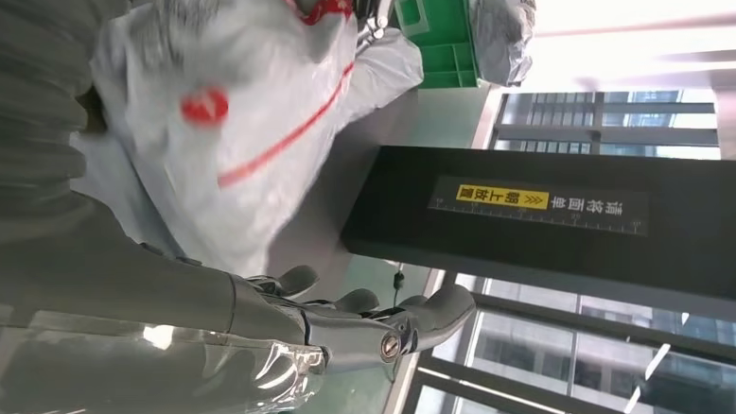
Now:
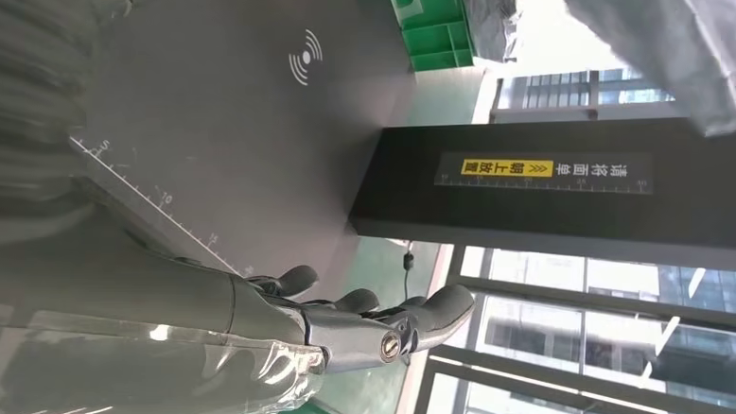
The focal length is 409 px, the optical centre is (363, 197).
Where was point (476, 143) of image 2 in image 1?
[473, 168]
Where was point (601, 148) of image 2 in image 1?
[599, 184]
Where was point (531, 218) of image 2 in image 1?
[523, 251]
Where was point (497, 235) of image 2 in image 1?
[489, 266]
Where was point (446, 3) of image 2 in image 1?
[454, 24]
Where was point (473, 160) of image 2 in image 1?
[469, 186]
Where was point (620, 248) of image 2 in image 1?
[611, 288]
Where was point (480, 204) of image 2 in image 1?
[473, 232]
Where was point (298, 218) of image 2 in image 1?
[288, 236]
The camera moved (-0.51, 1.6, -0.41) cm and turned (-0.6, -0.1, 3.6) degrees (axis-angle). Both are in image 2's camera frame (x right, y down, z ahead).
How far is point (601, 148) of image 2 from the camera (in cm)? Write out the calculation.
Same point in image 1: (599, 184)
Lens distortion: small
With the camera's turn undone = (599, 184) rotated by (0.6, 0.1, -3.6) degrees = (599, 165)
Parallax in y = 165 - 148 = 17 px
Pixels from centre = 165 - 197 = -32 px
Depth = (focal length * move down - pixels from centre * move ahead) / parallax = (409 * 1.6 - (-32) * (-0.41)) / 17 = (654.4 - 13.12) / 17 = 641.28 / 17 = 37.7 cm
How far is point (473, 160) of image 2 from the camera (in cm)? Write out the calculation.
Same point in image 1: (469, 186)
Lens distortion: small
With the camera's turn undone = (469, 186) rotated by (0.6, 0.1, -3.6) degrees = (469, 175)
Parallax in y = 175 - 160 = 15 px
Pixels from centre = 175 - 197 = -22 px
Depth = (focal length * move down - pixels from centre * move ahead) / parallax = (409 * 1.6 - (-22) * (-0.41)) / 15 = (654.4 - 9.02) / 15 = 645.38 / 15 = 43.0 cm
